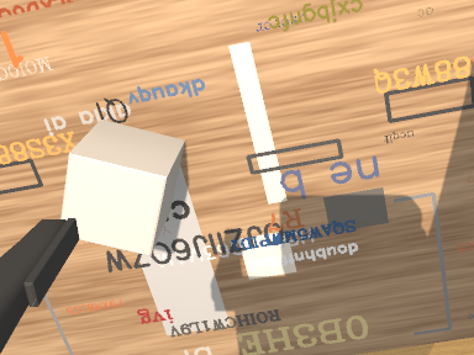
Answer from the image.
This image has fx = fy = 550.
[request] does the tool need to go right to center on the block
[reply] No.
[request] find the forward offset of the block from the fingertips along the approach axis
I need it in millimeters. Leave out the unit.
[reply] 151
